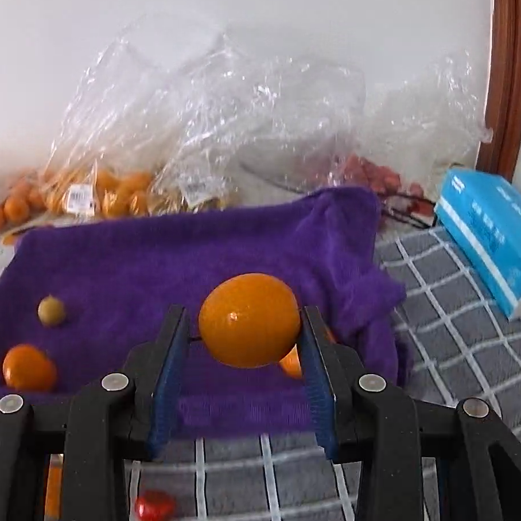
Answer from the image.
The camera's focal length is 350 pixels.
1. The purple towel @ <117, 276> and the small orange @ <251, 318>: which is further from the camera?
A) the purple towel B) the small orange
A
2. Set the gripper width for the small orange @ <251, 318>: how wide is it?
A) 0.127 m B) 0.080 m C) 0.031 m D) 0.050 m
C
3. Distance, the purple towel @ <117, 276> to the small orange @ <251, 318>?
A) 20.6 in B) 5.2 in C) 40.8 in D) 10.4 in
D
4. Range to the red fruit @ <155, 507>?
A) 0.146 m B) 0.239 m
A
